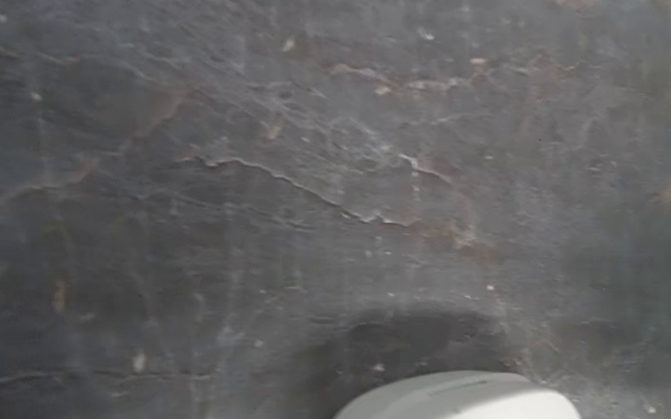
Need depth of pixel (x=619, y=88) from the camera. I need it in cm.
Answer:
25.3 centimetres
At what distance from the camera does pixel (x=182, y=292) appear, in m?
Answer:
0.142 metres
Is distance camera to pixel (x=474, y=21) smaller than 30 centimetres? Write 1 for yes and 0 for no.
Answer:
1
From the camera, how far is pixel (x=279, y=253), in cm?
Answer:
15.6 centimetres
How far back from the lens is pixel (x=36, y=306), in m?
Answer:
0.127 metres
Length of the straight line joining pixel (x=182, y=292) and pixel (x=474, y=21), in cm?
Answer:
13.9 centimetres
